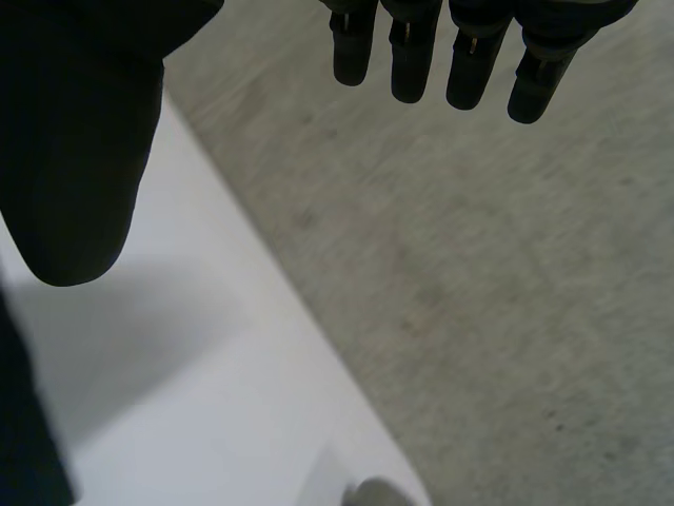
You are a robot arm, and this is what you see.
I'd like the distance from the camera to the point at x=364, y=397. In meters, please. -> The camera is 0.60 meters from the point at x=364, y=397.
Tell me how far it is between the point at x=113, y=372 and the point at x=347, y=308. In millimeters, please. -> 388 millimeters or so.
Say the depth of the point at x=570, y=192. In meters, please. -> Looks like 0.53 meters.
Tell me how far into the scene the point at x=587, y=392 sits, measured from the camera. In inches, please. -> It's roughly 22 inches from the lens.
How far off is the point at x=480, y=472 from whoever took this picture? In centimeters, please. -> About 59 centimeters from the camera.
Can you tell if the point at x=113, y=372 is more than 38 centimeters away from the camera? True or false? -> False.
